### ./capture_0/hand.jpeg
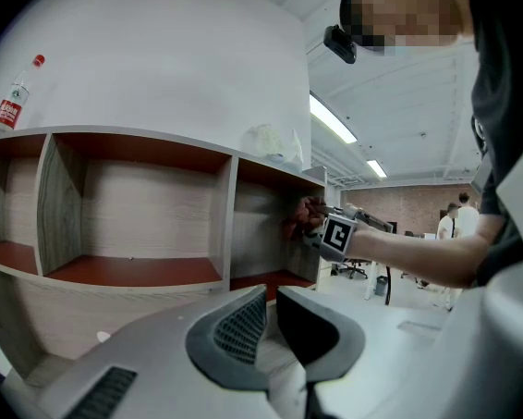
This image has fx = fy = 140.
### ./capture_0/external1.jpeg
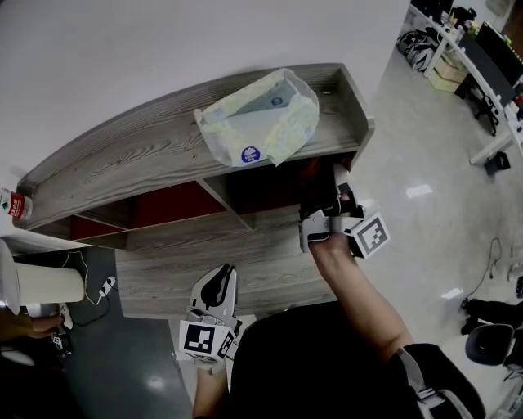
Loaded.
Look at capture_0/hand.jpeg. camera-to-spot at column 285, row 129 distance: 459mm
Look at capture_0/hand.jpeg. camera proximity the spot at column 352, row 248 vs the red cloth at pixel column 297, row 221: the spot at column 352, row 248
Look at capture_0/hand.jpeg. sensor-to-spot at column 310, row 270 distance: 359mm
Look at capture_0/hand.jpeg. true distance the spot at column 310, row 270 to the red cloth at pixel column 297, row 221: 156mm
